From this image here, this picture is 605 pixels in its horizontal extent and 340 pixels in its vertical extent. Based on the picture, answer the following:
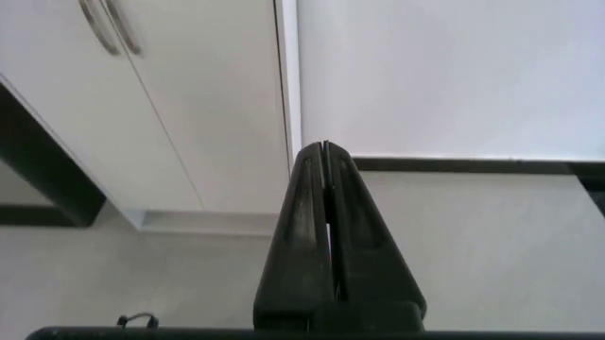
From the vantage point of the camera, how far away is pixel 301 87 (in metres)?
0.851

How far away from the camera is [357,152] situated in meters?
1.063

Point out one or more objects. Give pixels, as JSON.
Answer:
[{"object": "black skirting", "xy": [473, 164]}, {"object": "floor", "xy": [492, 246]}, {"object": "wall", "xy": [444, 76]}]

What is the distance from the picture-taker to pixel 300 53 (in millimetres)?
767
